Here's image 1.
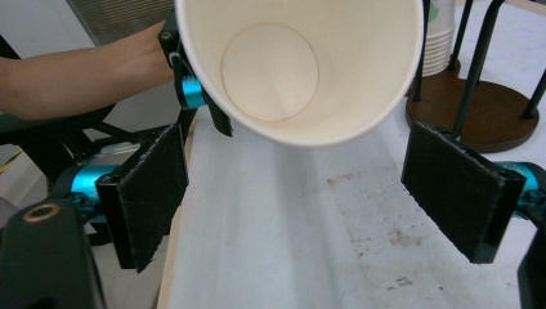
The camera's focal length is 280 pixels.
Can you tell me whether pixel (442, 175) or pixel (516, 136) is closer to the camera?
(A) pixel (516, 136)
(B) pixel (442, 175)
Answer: B
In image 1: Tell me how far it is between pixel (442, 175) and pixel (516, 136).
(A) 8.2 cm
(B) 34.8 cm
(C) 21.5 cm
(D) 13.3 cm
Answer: C
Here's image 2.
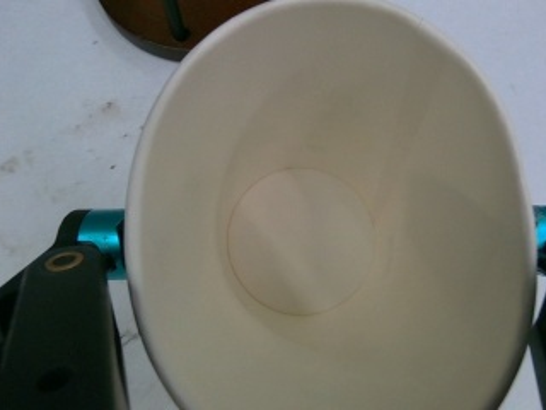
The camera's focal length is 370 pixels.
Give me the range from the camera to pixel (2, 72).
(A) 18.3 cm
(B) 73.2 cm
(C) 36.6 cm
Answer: A
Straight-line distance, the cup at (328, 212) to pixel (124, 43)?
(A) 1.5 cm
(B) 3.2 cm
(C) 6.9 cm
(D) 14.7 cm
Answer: D
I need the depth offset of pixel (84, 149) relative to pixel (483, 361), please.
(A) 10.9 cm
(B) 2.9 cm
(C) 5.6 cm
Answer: A
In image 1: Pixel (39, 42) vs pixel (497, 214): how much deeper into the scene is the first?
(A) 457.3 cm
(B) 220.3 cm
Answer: B
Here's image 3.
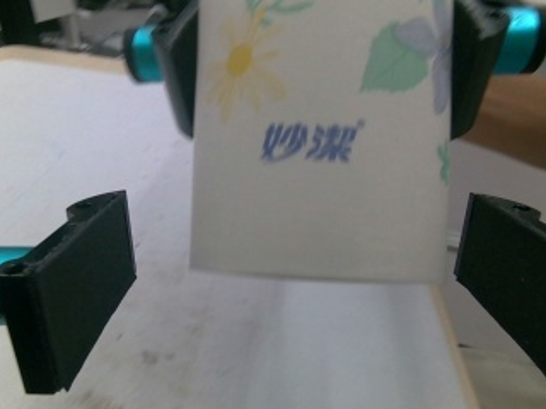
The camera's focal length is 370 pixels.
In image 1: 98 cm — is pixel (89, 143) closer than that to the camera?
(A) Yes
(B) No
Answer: B
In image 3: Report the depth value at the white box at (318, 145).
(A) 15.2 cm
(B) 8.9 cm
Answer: B
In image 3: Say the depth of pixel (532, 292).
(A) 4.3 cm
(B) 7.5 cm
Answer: B
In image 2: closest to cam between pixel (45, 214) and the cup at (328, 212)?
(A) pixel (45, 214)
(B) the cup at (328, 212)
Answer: B
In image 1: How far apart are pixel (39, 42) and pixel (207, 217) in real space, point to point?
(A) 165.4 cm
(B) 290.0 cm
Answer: B
